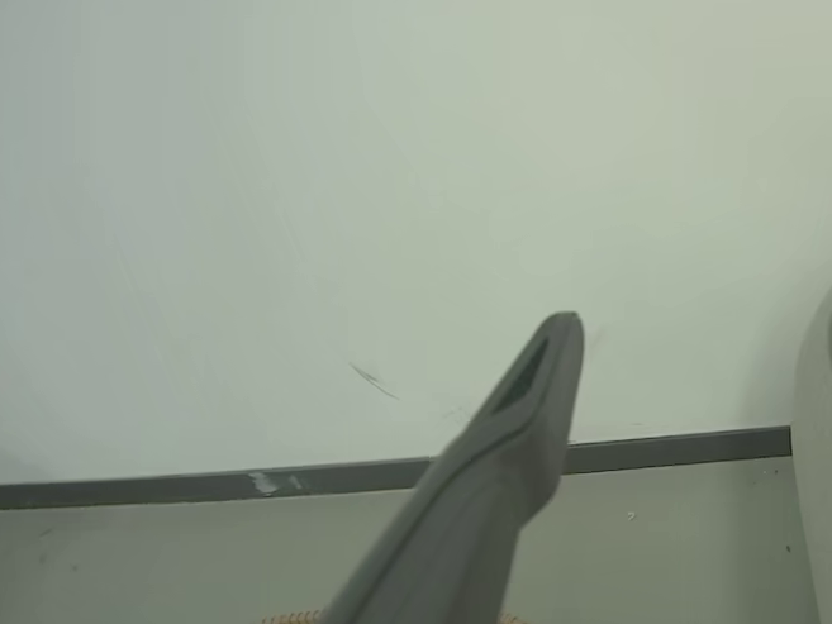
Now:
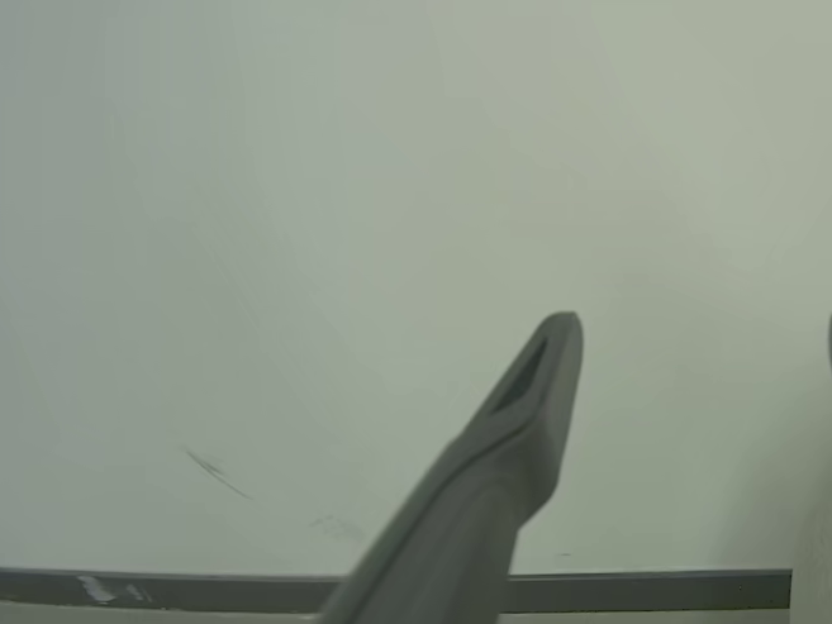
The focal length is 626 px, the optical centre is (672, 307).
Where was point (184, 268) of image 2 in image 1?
[356, 227]
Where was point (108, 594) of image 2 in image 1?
[272, 486]
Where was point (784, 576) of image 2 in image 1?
[784, 432]
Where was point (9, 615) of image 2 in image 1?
[191, 511]
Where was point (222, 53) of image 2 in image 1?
[392, 78]
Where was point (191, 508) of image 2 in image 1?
[345, 409]
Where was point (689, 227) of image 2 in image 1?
[706, 177]
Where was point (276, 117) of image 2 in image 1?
[428, 119]
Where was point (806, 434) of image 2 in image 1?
[792, 320]
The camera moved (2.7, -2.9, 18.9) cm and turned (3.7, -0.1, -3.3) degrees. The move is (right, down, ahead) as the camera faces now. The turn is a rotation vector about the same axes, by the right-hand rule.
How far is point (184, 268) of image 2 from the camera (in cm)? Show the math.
Same point in image 1: (356, 227)
Lens distortion: too large to triangulate
Depth by eye ~ 39.9 cm
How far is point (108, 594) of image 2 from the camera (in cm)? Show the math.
Same point in image 1: (272, 486)
Lens distortion: too large to triangulate
Depth by eye ~ 57.6 cm
